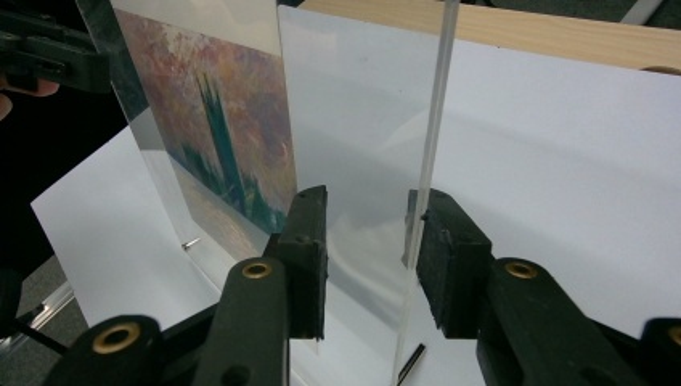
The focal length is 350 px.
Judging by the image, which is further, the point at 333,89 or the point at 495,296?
the point at 333,89

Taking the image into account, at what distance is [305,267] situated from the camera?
7.5 centimetres

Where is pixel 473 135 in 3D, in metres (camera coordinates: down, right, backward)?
(-0.053, 0.126, -0.330)

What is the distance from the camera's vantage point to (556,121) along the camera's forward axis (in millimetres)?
311

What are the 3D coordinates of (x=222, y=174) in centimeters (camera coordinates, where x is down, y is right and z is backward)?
(-1.0, -6.5, -19.4)

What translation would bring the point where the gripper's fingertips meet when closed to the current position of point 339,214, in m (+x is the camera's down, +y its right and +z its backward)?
(0.001, -0.009, -0.001)

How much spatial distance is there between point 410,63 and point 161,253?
0.351m

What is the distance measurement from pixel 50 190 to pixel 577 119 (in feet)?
2.110

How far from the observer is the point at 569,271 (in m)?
0.239

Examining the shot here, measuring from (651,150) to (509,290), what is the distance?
0.299 meters

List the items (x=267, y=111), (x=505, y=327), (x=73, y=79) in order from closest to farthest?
(x=505, y=327)
(x=267, y=111)
(x=73, y=79)

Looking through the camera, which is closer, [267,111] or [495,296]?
[495,296]

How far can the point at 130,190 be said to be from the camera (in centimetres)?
43.1

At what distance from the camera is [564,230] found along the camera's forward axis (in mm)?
256

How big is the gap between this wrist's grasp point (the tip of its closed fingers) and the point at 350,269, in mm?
26

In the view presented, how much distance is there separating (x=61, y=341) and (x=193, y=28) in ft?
4.952

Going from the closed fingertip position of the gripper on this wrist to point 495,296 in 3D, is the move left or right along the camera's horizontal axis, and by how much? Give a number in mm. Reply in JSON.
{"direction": "right", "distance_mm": 21}

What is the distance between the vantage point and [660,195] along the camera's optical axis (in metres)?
0.250

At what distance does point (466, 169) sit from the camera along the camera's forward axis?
1.019ft

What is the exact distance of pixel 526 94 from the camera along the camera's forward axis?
1.113ft

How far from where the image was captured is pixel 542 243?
0.836 feet

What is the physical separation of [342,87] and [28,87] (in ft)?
0.868

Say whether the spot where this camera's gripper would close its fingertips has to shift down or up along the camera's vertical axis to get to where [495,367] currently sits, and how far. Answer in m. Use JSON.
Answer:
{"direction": "down", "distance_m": 0.027}

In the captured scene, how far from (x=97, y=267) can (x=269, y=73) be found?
0.363 metres

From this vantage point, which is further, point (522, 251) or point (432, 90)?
point (522, 251)

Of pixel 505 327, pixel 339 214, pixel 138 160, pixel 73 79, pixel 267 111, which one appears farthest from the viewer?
pixel 138 160

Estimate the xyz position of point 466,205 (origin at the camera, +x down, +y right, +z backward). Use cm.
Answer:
(1.0, 10.5, -29.1)
